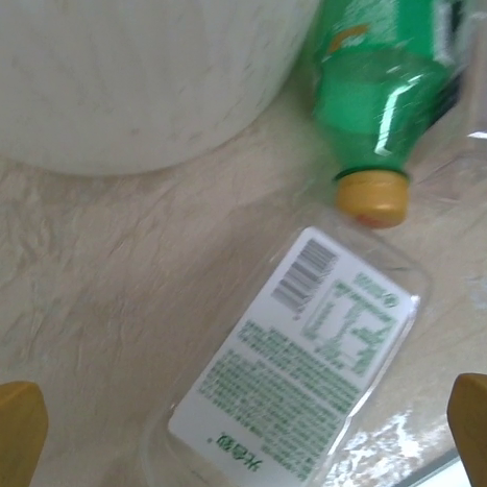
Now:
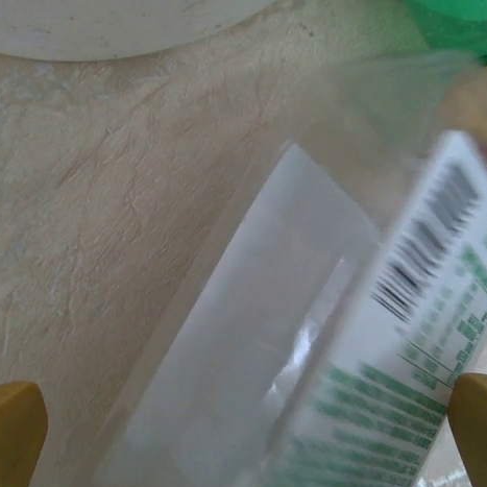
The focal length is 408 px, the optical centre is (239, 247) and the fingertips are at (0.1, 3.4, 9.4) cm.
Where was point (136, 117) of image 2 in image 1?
[157, 207]
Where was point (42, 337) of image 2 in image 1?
[103, 355]
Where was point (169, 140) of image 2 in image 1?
[180, 220]
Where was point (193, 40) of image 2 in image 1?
[192, 157]
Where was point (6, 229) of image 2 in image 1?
[77, 286]
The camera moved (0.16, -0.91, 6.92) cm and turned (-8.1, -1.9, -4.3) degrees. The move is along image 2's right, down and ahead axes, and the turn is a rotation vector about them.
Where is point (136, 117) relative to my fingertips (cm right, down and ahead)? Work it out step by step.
Match in image 1: (157, 207)
Lens distortion: small
With the camera's turn undone = (157, 207) rotated by (8.1, 1.9, 4.3) degrees = (175, 142)
Parallax in x = 175 − 136 = 39 px
Pixels from centre = 175 − 239 = -64 px
Depth = (focal length × move right − pixels from centre × move ahead) / parallax = (408 × 0.16 − (-64) × 6.92) / 39 = (65.28 − (-442.88)) / 39 = 508.16 / 39 = 13.0 cm
Right of the camera = (x − centre x) × depth / focal length = (136 − 239) × 13.0 / 408 = -3.3 cm
Down from the camera = (y − centre y) × depth / focal length = (117 − 247) × 13.0 / 408 = -4.1 cm
From the fingertips = (right, down, depth) − fingertips = (-3.3, -4.1, 13.0) − (0.1, 3.4, 9.4) = (-3.4, -7.5, 3.6) cm
Between the fingers? no
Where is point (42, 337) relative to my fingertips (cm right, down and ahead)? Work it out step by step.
Match in image 1: (103, 355)
Lens distortion: small
With the camera's turn undone = (103, 355) rotated by (8.1, 1.9, 4.3) degrees = (116, 285)
Parallax in x = 116 − 42 = 74 px
Pixels from centre = 116 − 239 = -123 px
Depth = (focal length × move right − pixels from centre × move ahead) / parallax = (408 × 0.16 − (-123) × 6.92) / 74 = (65.28 − (-851.16)) / 74 = 916.44 / 74 = 12.4 cm
Right of the camera = (x − centre x) × depth / focal length = (42 − 239) × 12.4 / 408 = -6.0 cm
Down from the camera = (y − centre y) × depth / focal length = (337 − 247) × 12.4 / 408 = 2.7 cm
From the fingertips = (right, down, depth) − fingertips = (-6.0, 2.7, 12.4) − (0.1, 3.4, 9.4) = (-6.1, -0.7, 3.0) cm
Between the fingers? no
